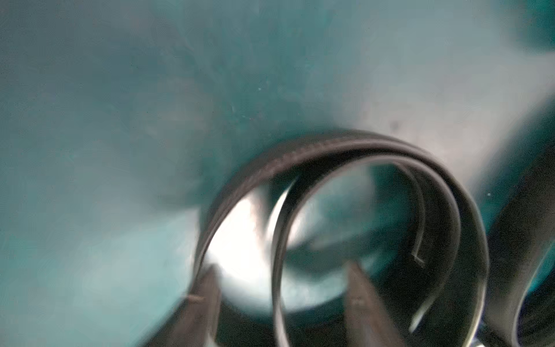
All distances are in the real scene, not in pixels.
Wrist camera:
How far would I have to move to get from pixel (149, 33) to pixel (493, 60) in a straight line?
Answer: roughly 22.4 centimeters
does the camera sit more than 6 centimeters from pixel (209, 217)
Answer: Yes.
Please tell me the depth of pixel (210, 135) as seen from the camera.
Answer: About 11.2 centimeters from the camera.
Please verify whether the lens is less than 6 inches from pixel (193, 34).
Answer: Yes.
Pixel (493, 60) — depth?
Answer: Pixel (493, 60) sits about 13.9 centimeters away.
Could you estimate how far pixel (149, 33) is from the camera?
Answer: About 9.4 centimeters.
